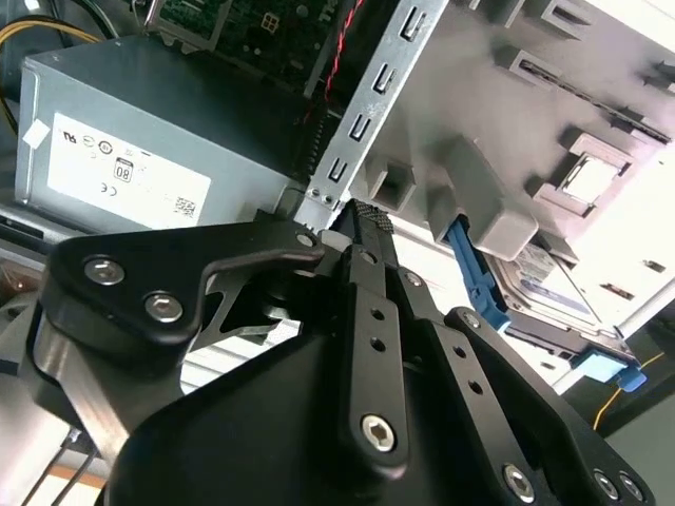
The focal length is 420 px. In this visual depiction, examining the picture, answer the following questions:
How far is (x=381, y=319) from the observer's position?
3.63 inches

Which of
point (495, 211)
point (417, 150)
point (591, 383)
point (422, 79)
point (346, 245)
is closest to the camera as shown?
point (346, 245)

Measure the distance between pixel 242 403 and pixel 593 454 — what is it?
7.0 cm

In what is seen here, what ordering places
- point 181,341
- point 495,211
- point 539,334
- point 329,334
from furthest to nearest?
point 539,334, point 495,211, point 329,334, point 181,341

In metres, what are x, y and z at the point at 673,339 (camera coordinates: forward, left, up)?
(1.395, -1.140, -0.300)

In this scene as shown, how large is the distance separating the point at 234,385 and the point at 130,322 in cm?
1.9

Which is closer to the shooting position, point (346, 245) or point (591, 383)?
point (346, 245)

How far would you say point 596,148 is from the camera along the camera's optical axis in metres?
0.335

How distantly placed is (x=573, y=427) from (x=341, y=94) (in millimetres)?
152

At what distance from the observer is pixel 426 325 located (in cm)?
10.1

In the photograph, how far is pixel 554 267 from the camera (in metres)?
0.336

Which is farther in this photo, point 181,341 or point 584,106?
point 584,106

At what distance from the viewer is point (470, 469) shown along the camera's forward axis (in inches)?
2.66

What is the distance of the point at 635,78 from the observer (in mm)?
316

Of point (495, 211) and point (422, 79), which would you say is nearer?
point (495, 211)

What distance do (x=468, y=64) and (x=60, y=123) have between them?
27.4cm

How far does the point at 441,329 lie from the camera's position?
0.099 metres

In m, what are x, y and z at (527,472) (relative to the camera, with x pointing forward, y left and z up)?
(0.068, -0.031, -0.036)

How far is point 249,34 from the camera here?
0.295 m

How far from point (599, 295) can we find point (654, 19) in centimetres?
25.9

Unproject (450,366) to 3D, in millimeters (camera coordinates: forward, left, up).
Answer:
(86, -24, -24)

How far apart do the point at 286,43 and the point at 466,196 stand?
0.552 ft

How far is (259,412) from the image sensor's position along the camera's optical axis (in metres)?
0.066
